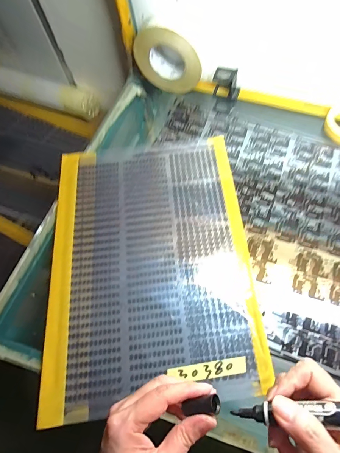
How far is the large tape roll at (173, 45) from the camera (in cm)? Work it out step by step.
Edges: (133, 59), (199, 59)
Physical size ≈ 13.4 cm
Apparent size = 199 - 133 = 66 px
Focal length ≈ 300 px
Depth = focal length · physical size / apparent size = 300 · 13.4 / 66 = 60.9 cm
